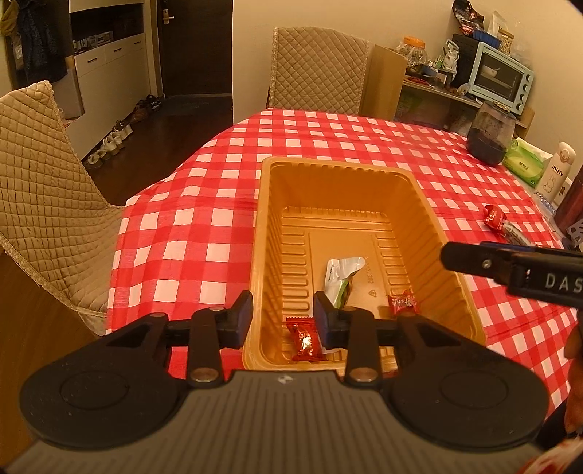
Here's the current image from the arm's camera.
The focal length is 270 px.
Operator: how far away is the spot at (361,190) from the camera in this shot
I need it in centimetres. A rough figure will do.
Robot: approximately 37 centimetres
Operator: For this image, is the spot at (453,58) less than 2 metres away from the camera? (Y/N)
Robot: Y
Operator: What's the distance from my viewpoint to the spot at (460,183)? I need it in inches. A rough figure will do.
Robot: approximately 19 inches
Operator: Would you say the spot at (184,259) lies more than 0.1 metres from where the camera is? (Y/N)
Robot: Y
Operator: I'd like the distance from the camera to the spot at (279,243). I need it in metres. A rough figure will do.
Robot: approximately 0.32 metres
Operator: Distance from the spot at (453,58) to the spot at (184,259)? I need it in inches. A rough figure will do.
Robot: approximately 59 inches
